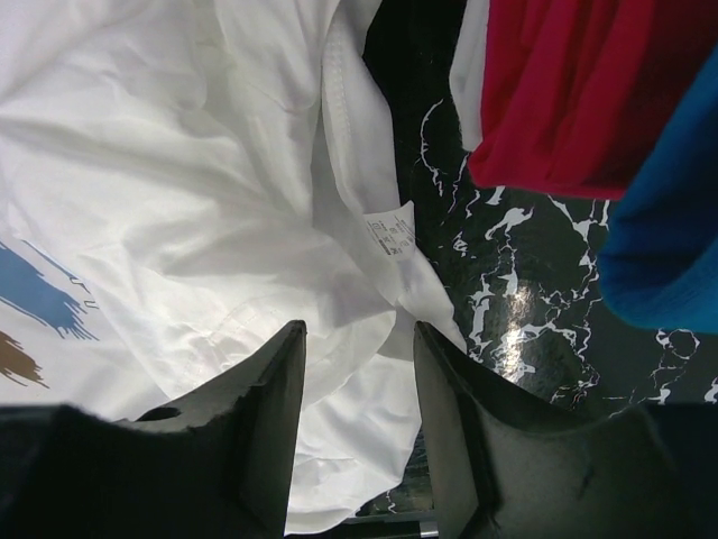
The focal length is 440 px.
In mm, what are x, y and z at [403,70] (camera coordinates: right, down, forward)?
(14, -73, 156)

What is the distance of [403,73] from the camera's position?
157mm

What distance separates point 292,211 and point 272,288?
0.031m

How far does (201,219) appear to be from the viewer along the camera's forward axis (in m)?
0.161

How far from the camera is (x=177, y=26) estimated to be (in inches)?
4.88

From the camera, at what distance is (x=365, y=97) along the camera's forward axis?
148 millimetres

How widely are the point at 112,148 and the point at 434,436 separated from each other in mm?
133

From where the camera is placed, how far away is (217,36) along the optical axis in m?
0.135

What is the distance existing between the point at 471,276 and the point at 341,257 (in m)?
0.070

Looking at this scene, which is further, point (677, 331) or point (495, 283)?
point (677, 331)

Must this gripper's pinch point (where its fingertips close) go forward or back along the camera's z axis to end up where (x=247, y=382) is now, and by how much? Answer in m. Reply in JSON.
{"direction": "back", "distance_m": 0.057}

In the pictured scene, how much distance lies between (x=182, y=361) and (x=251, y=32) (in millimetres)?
155

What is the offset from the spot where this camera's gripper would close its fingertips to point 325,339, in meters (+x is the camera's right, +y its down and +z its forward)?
(-0.015, 0.009, 0.044)

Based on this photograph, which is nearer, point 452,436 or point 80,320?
point 452,436

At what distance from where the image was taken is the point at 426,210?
19.2 centimetres

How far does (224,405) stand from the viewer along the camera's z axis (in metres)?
0.078

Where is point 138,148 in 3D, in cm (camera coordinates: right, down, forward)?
(-7.4, -4.1, 14.3)

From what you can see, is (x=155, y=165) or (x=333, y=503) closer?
(x=155, y=165)

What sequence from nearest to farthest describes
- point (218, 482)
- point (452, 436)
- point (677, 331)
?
point (218, 482) → point (452, 436) → point (677, 331)

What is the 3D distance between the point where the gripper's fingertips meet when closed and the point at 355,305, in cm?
3.6

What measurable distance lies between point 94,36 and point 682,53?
141 mm

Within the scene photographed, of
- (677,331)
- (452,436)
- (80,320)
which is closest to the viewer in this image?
(452,436)

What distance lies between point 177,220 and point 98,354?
0.402 feet

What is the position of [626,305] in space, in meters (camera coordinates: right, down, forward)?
(0.053, 0.006, 0.087)

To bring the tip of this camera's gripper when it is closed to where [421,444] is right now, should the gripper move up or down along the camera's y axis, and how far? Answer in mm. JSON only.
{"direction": "down", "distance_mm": 99}

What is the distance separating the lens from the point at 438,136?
0.563 feet

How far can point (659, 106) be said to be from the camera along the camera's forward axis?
83 millimetres
